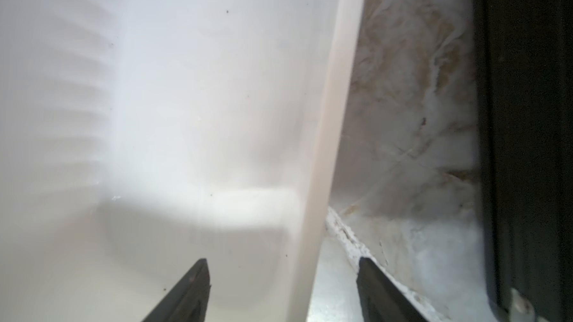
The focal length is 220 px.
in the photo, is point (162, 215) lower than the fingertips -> No.
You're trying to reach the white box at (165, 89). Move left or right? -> Left.
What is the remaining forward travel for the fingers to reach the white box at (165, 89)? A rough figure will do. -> 7 cm.
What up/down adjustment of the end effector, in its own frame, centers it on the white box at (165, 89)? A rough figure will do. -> 6 cm up.
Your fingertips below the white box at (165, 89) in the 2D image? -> Yes.
